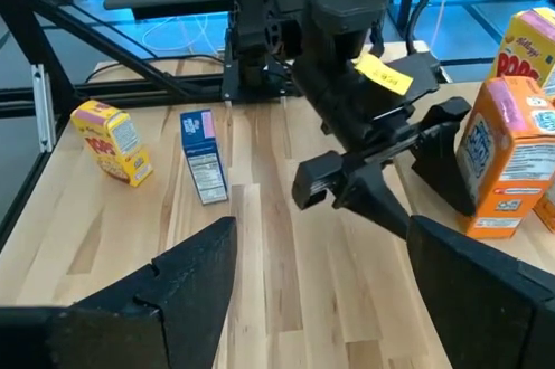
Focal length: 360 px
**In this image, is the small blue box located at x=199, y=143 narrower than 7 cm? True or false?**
True.

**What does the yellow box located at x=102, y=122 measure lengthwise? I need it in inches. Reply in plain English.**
The maximum extent of the yellow box located at x=102, y=122 is roughly 5.5 in.

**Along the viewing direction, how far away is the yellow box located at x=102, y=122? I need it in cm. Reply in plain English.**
Looking through the camera, the yellow box located at x=102, y=122 is about 48.6 cm away.

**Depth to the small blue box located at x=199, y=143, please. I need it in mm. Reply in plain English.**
From the lens, the small blue box located at x=199, y=143 is about 461 mm away.

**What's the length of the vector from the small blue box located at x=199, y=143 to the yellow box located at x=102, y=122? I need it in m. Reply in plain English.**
Measured point to point, the small blue box located at x=199, y=143 and the yellow box located at x=102, y=122 are 0.144 m apart.

